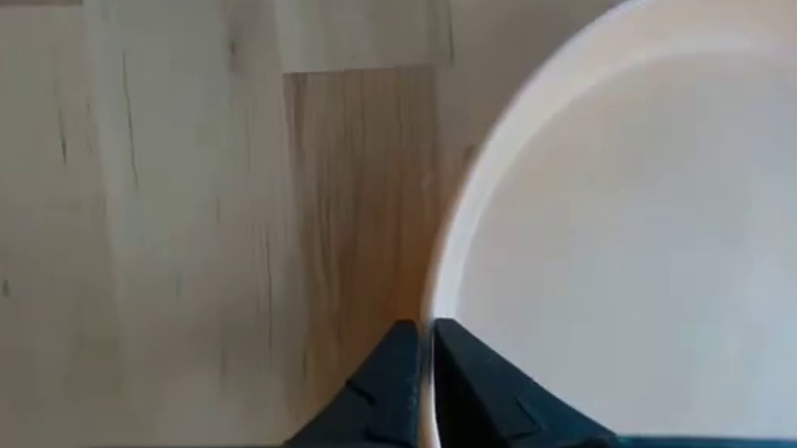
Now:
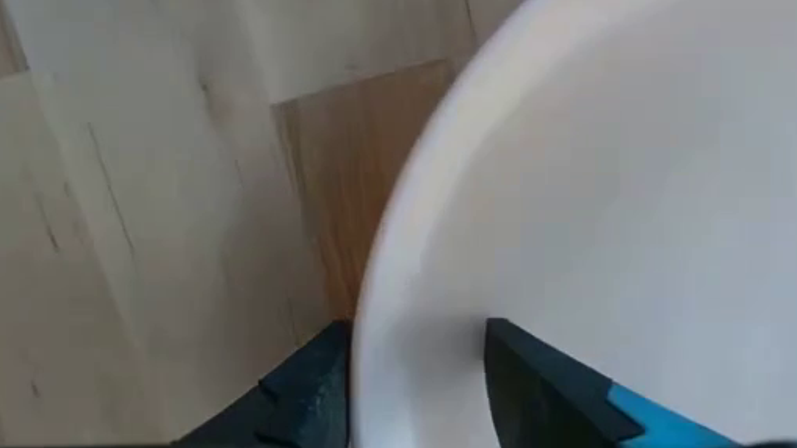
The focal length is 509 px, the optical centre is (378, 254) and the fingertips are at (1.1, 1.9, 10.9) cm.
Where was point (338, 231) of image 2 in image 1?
[321, 195]
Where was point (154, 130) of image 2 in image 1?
[180, 74]
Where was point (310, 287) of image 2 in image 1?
[288, 234]
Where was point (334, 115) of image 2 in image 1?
[334, 94]
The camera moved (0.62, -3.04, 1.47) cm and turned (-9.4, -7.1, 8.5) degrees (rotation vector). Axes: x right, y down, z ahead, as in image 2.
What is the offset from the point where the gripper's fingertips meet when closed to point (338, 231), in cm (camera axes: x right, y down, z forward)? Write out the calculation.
Same point in image 1: (321, 195)
Lens distortion: small
With the camera's turn undone = (321, 195) rotated by (9.4, 7.1, -8.5) degrees = (369, 114)
Shift in y = 114 − 231 = -117 px
Pixels from centre = 114 − 254 = -140 px
Depth = (focal length × move down − pixels from centre × move ahead) / shift = (509 × (-3.04) − (-140) × 1.47) / (-117) = (-1547.36 − (-205.8)) / (-117) = -1341.56 / (-117) = 11.5 cm
Right of the camera = (x − centre x) × depth / focal length = (338 − 378) × 11.5 / 509 = -0.9 cm
Down from the camera = (y − centre y) × depth / focal length = (231 − 254) × 11.5 / 509 = -0.5 cm
From the fingertips = (right, down, depth) − fingertips = (-0.9, -0.5, 11.5) − (1.1, 1.9, 10.9) = (-2.0, -2.4, 0.6) cm
Would closing now pinch that exact spot? no
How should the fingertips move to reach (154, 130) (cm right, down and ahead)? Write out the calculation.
Same point in image 1: (180, 74)
Lens distortion: small
With the camera's turn undone = (180, 74) rotated by (9.4, 7.1, -8.5) degrees = (208, 13)
Shift in y = 13 − 130 = -117 px
Pixels from centre = 13 − 254 = -241 px
Depth = (focal length × move down − pixels from centre × move ahead) / shift = (509 × (-3.04) − (-241) × 1.47) / (-117) = (-1547.36 − (-354.27)) / (-117) = -1193.09 / (-117) = 10.2 cm
Right of the camera = (x − centre x) × depth / focal length = (154 − 378) × 10.2 / 509 = -4.5 cm
Down from the camera = (y − centre y) × depth / focal length = (130 − 254) × 10.2 / 509 = -2.5 cm
From the fingertips = (right, down, depth) − fingertips = (-4.5, -2.5, 10.2) − (1.1, 1.9, 10.9) = (-5.6, -4.4, -0.7) cm
Would closing now pinch that exact spot? no
